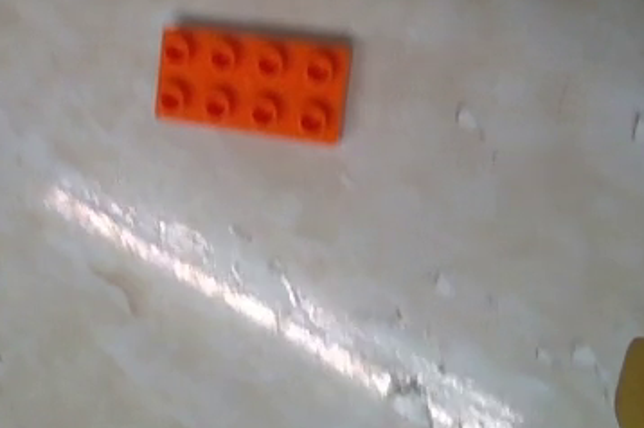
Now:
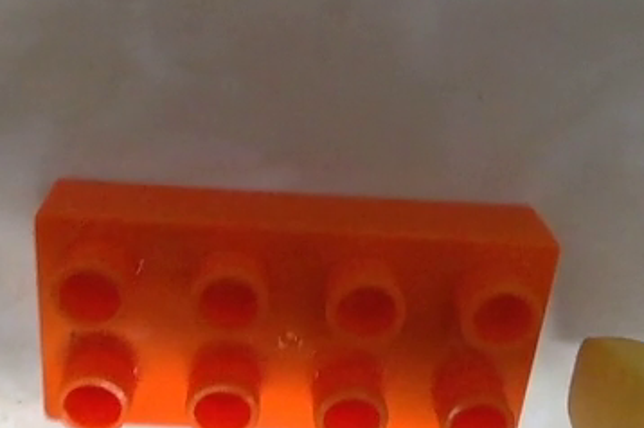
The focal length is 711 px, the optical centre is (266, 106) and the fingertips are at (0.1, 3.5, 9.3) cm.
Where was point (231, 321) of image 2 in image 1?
[221, 69]
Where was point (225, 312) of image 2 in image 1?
[219, 65]
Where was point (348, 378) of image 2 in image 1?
[262, 97]
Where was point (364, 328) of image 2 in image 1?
[268, 75]
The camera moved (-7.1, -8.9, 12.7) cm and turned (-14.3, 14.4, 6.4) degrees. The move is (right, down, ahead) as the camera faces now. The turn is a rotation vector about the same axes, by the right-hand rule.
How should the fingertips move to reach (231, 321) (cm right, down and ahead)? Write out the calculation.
Match in image 1: (221, 69)
Lens distortion: small
With the camera's turn undone = (221, 69) rotated by (14.3, -14.4, -6.4) degrees = (13, -106)
Shift in y = -106 - 321 = -427 px
Pixels from centre = -106 - 106 = -212 px
Depth = (focal length · move down - pixels from centre · move ahead) / shift = (711 · (-8.9) - (-212) · 12.7) / (-427) = (-6327.9 - (-2692.4)) / (-427) = -3635.5 / (-427) = 8.5 cm
Right of the camera = (x - centre x) · depth / focal length = (231 - 266) · 8.5 / 711 = -0.4 cm
Down from the camera = (y - centre y) · depth / focal length = (321 - 106) · 8.5 / 711 = 2.6 cm
From the fingertips = (right, down, depth) - fingertips = (-0.4, 2.6, 8.5) - (0.1, 3.5, 9.3) = (-0.5, -0.9, -0.8) cm
If I closed now, would that point be between the fingertips? maybe
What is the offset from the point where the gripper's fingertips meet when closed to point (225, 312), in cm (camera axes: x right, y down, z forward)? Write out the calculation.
Match in image 1: (219, 65)
Lens distortion: small
With the camera's turn undone = (219, 65) rotated by (14.3, -14.4, -6.4) degrees = (9, -110)
Shift in y = -110 - 312 = -422 px
Pixels from centre = -110 - 106 = -216 px
Depth = (focal length · move down - pixels from centre · move ahead) / shift = (711 · (-8.9) - (-216) · 12.7) / (-422) = (-6327.9 - (-2743.2)) / (-422) = -3584.7 / (-422) = 8.5 cm
Right of the camera = (x - centre x) · depth / focal length = (225 - 266) · 8.5 / 711 = -0.5 cm
Down from the camera = (y - centre y) · depth / focal length = (312 - 106) · 8.5 / 711 = 2.5 cm
From the fingertips = (right, down, depth) - fingertips = (-0.5, 2.5, 8.5) - (0.1, 3.5, 9.3) = (-0.6, -1.0, -0.8) cm
If I closed now, would that point be between the fingertips? maybe
